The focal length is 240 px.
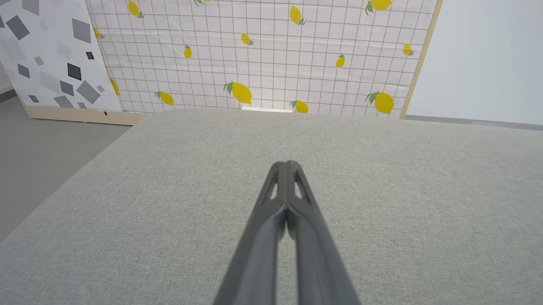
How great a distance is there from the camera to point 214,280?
0.726 feet

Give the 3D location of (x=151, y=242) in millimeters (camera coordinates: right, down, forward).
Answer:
(-128, 95, 253)

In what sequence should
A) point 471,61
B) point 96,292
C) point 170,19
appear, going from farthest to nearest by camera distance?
point 471,61 → point 170,19 → point 96,292

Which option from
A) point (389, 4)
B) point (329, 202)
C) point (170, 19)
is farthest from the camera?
point (170, 19)

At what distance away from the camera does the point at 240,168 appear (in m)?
0.344

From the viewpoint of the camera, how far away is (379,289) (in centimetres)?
21.0

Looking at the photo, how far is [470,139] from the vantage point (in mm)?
421

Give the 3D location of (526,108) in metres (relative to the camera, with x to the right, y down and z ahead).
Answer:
(1.262, -0.217, 1.099)

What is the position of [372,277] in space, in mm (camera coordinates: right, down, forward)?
(93, 116, 217)

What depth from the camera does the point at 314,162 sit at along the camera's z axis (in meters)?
0.352

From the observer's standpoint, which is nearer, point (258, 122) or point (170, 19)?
point (258, 122)

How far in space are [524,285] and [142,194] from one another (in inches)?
16.81

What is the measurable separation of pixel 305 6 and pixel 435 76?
0.702 m

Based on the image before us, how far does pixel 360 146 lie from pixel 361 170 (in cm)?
6.6

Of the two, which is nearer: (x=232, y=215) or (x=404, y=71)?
(x=232, y=215)

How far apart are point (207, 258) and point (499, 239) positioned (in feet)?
1.023

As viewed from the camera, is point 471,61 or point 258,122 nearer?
point 258,122

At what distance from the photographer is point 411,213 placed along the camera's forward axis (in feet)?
0.894

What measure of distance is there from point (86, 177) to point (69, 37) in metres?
0.965

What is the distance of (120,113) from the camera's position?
1.147 m

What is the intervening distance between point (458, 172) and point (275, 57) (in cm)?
75.5

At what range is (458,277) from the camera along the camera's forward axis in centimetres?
21.6

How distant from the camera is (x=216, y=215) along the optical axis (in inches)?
10.90
